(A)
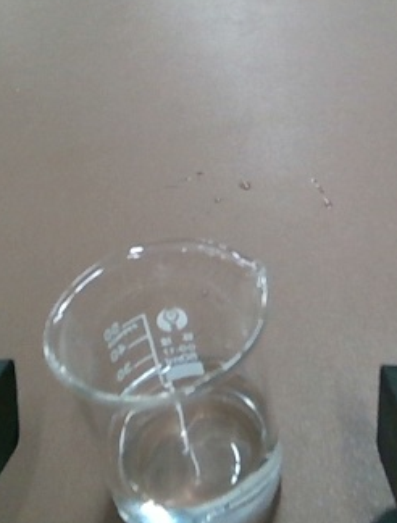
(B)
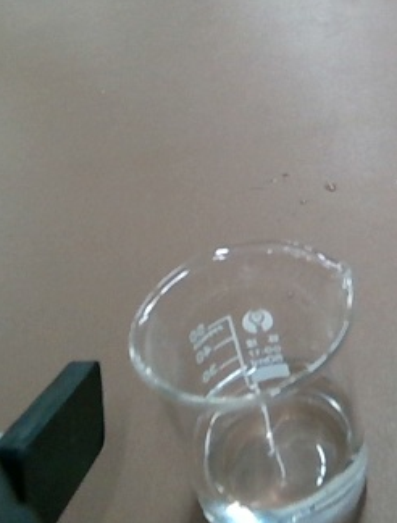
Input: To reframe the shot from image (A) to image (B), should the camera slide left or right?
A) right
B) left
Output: B)
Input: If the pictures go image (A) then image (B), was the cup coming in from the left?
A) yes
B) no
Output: A)
